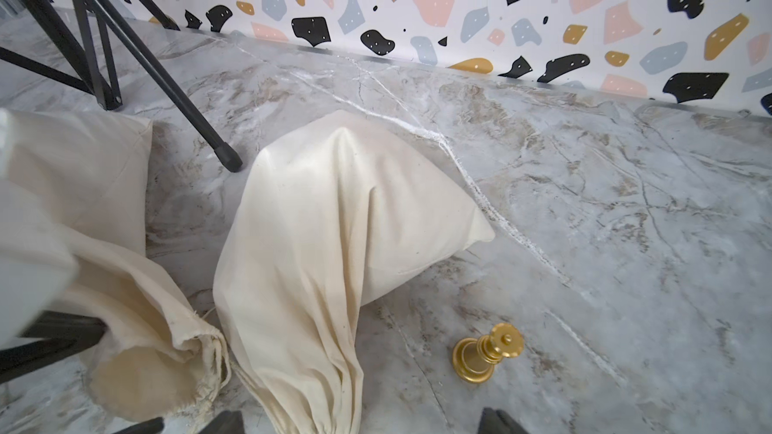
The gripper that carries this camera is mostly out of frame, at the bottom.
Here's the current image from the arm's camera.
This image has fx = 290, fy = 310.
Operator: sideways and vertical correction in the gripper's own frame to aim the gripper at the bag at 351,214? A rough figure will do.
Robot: 1 centimeter to the left, 3 centimeters up
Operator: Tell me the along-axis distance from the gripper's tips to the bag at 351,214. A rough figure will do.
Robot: 10 centimeters
